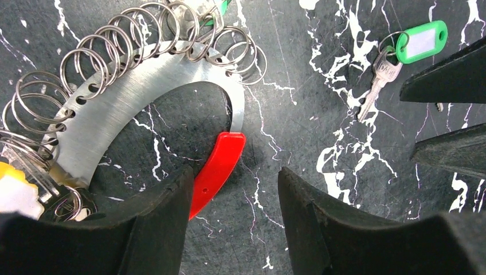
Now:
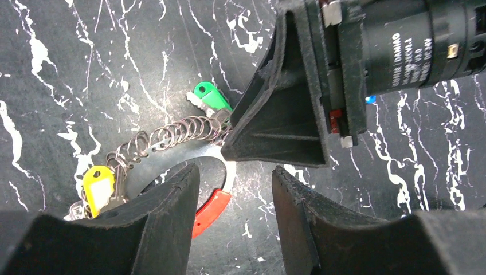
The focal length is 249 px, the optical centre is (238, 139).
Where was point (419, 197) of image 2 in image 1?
[476, 201]
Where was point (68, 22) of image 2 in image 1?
out of view
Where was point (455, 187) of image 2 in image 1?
out of view
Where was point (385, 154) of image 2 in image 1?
hidden
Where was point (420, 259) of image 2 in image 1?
on the gripper
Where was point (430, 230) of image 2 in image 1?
on the gripper
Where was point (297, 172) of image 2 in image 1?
[342, 192]
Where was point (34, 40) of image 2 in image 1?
out of view
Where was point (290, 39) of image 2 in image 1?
moved
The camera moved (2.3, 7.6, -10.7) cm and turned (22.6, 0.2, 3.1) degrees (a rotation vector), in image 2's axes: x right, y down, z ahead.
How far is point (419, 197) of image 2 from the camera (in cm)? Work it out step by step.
Same point in image 1: (476, 201)
Lens distortion: small
Corrected for the turn = (476, 201) rotated by (-22.6, -0.2, -3.1) degrees = (527, 306)
Disparity in y = 306 - 197 = 109 px
Pixels from centre = 306 - 139 = 167 px
Depth = (focal length * move down - pixels from centre * move ahead) / disparity = (249 * 7.6 - 167 * (-10.7)) / 109 = (1892.4 - (-1786.9)) / 109 = 3679.3 / 109 = 33.8 cm
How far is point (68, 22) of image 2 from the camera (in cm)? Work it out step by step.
Same point in image 1: out of view, so can't triangulate
Depth: about 20.8 cm
